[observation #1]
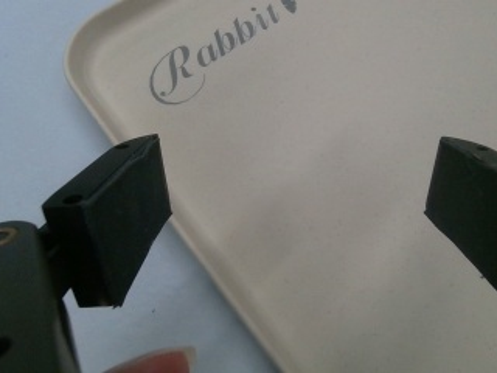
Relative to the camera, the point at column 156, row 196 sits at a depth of 9.8 cm.
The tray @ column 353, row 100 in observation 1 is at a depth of 17.2 cm.
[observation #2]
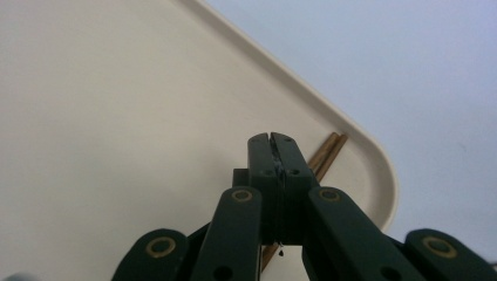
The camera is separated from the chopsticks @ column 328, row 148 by 15.5 cm.
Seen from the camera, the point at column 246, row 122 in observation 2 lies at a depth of 15.9 cm.
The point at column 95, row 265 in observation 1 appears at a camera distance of 7.4 cm.
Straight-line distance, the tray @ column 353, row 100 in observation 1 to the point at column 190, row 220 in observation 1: 10.2 cm.
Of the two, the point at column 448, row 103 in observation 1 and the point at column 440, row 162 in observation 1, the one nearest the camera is the point at column 440, row 162 in observation 1.
